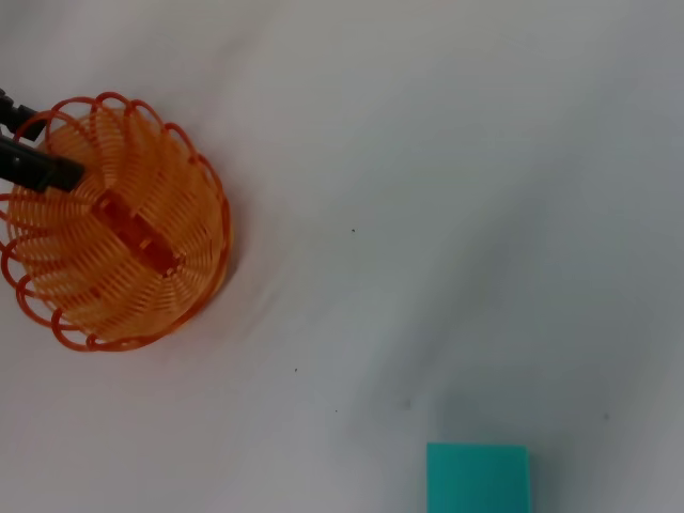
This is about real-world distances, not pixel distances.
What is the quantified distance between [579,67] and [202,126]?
0.689ft

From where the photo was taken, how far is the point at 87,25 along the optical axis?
0.423m

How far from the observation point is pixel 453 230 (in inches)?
13.79

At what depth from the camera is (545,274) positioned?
33.8cm

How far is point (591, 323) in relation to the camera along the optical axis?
330 mm

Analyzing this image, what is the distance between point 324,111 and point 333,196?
0.164 feet

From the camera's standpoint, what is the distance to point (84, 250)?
0.364 meters

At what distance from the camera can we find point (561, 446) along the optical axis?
32.2 centimetres

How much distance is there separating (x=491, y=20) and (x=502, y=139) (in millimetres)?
69

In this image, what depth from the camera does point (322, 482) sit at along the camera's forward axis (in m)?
0.340

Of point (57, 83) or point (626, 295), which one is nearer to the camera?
point (626, 295)

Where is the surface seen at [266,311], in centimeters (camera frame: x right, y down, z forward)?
(-3.2, 3.4, 36.1)

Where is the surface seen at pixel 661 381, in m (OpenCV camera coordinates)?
(0.161, 0.063, 0.320)

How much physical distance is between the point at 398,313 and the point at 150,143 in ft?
0.556

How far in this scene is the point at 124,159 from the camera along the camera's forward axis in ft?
1.247

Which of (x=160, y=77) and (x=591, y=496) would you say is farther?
(x=160, y=77)

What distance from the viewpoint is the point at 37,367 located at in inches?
15.14

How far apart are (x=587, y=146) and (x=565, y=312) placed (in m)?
0.087

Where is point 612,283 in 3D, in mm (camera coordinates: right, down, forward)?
(143, 17, 332)

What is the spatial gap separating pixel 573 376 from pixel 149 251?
0.753ft

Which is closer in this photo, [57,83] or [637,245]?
[637,245]
